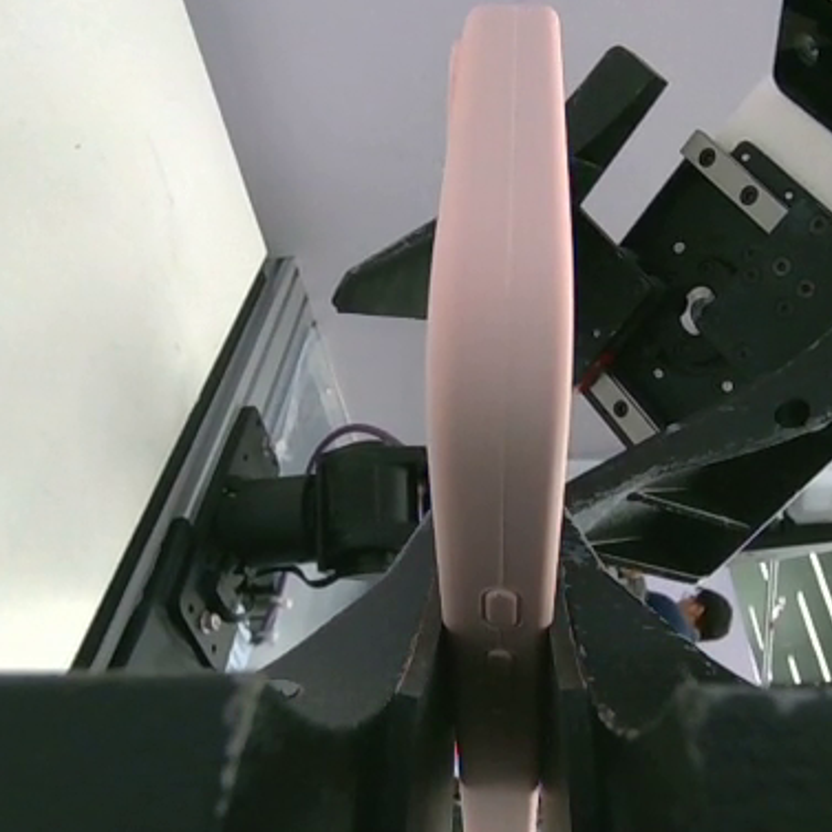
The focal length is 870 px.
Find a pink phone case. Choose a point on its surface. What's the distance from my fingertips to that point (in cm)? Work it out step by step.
Where the fingertips would meet: pixel (500, 517), depth ≈ 14.9 cm
Pink phone case: pixel (499, 281), depth ≈ 8.0 cm
Ahead = object depth − fingertip depth = 8.0 − 14.9 = -6.9 cm
Right of the fingertips ≈ 0.1 cm
Down from the fingertips ≈ -3.0 cm
Total distance = √(ahead² + right² + down²) = √((-6.9)² + 0.1² + (-3.0)²) = 7.5 cm
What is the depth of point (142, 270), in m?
0.53
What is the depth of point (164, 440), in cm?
53.7
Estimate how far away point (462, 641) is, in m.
0.10
